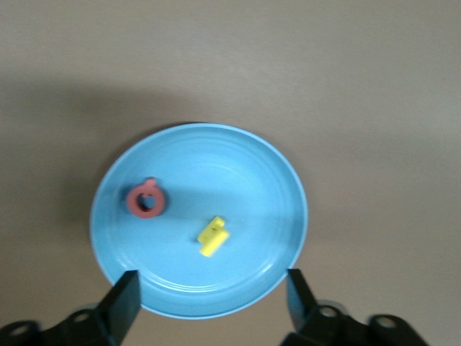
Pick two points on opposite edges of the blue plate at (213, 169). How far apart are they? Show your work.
Real size ≈ 19.3 cm
Edges: (118, 158), (280, 281)
Size in the image = √((280 − 118)² + (281 − 158)²) = 203 px
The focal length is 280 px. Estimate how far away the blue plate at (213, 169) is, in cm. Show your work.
Distance from the camera = focal length × real size ÷ size in the image = 280 × 19.3 ÷ 203 = 26.6 cm
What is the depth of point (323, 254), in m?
0.31
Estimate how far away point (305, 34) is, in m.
0.24
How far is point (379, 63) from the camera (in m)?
0.26
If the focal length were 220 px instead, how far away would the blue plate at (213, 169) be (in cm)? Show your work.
Distance from the camera = focal length × real size ÷ size in the image = 220 × 19.3 ÷ 203 = 20.9 cm
